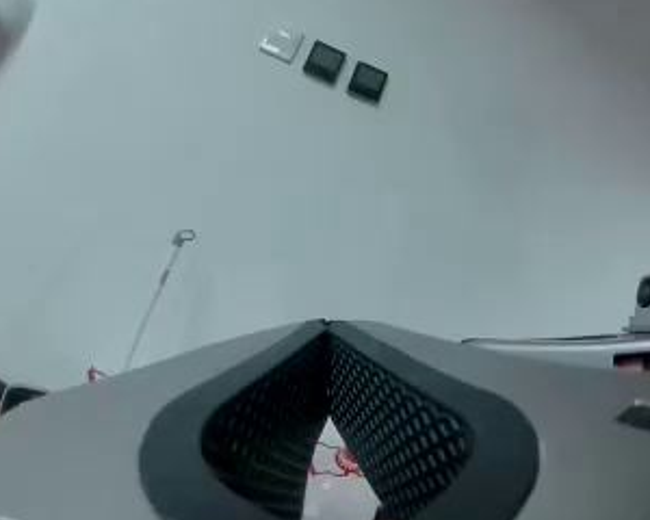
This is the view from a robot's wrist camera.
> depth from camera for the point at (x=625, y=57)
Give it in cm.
Somewhere near 81.6cm.
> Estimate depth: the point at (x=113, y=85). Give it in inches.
The depth is 25.5in.
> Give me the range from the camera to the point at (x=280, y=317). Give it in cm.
Around 87.6cm.
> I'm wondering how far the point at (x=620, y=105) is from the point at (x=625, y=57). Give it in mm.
Best guess: 215mm.
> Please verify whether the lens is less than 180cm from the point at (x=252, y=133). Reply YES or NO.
YES
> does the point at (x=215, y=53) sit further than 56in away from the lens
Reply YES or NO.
NO
